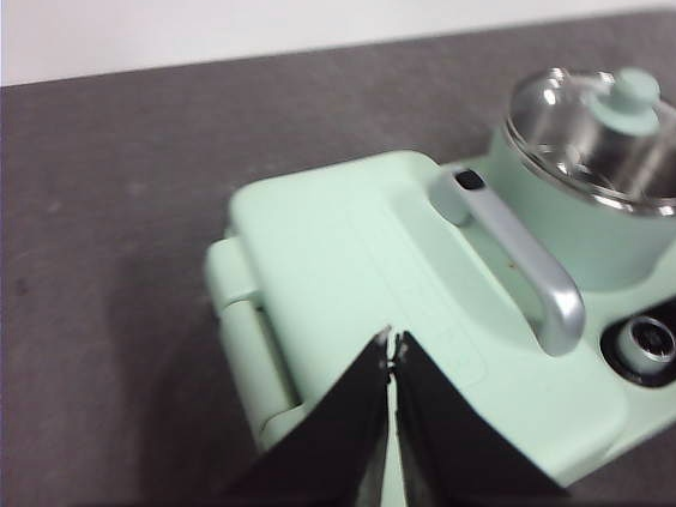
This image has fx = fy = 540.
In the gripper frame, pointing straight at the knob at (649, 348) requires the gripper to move down.
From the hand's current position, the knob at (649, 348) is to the right.
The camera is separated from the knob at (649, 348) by 34 cm.
